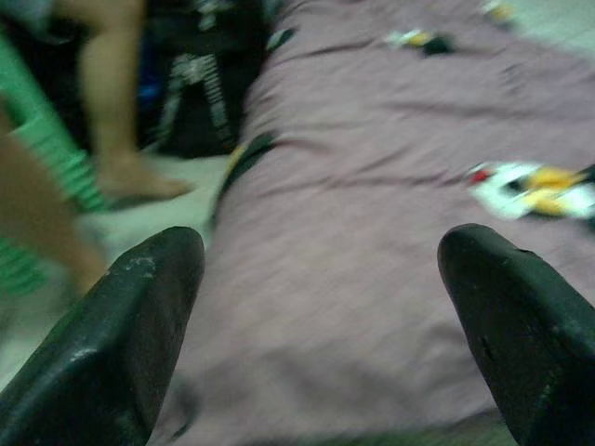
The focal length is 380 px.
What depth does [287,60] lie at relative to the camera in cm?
66.9

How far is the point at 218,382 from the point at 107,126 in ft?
2.613

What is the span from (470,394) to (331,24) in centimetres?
78.4

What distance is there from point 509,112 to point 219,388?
1.448 feet

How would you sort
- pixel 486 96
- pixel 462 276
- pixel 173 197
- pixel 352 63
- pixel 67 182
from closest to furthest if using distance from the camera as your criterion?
pixel 462 276, pixel 486 96, pixel 352 63, pixel 67 182, pixel 173 197

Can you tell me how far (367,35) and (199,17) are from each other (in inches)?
21.46

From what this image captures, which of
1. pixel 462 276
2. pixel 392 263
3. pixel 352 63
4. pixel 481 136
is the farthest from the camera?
pixel 352 63

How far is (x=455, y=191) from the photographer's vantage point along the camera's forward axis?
0.320m

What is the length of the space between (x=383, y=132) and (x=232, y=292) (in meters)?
0.250

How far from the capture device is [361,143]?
0.394 metres

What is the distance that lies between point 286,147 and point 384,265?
0.206 meters

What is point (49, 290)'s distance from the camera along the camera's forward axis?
2.710 ft

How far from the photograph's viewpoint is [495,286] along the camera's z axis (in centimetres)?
7.5

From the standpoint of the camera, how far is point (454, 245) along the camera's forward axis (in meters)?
0.095

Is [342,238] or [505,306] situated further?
[342,238]

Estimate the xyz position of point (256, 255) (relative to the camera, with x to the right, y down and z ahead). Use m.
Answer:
(-0.031, 0.025, 0.280)

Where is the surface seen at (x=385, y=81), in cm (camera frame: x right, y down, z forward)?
(12.5, -20.1, 54.3)

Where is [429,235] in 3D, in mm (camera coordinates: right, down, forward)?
(96, 11, 276)

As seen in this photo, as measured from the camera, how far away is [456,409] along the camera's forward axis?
20.8 cm

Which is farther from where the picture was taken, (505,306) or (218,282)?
(218,282)

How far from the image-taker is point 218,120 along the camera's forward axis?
1099mm

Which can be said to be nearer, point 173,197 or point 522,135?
point 522,135

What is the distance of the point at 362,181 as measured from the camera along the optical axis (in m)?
0.337
